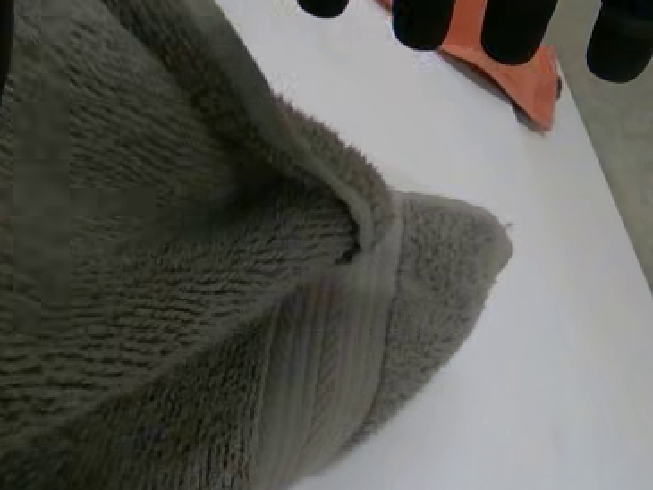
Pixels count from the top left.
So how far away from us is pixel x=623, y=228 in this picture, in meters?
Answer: 0.640
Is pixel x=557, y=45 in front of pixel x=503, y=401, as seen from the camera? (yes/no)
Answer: No.
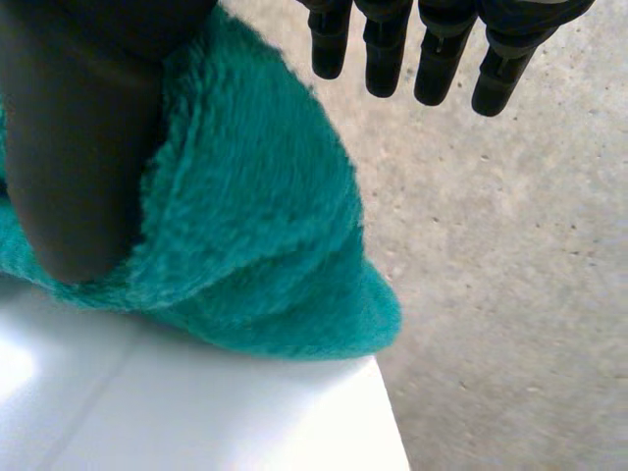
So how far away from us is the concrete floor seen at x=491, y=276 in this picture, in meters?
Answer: 0.536
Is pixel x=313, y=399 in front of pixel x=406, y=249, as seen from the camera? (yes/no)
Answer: Yes.
